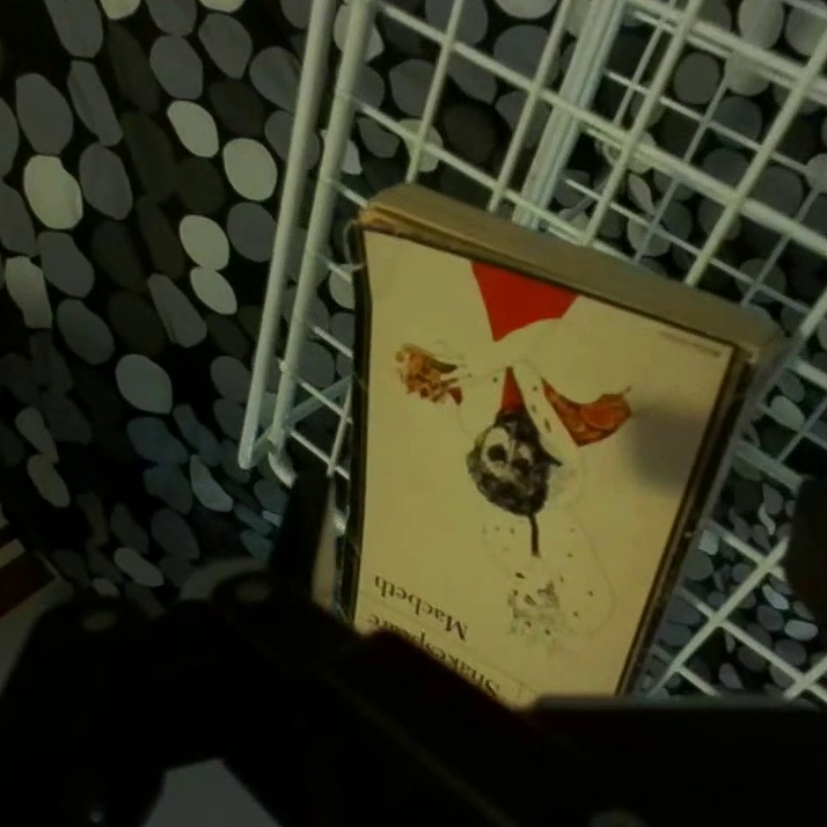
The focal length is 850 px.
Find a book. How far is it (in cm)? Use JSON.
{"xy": [558, 373], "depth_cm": 21.0}
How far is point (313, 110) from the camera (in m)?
0.226
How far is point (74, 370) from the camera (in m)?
1.058
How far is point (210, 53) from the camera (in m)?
0.695
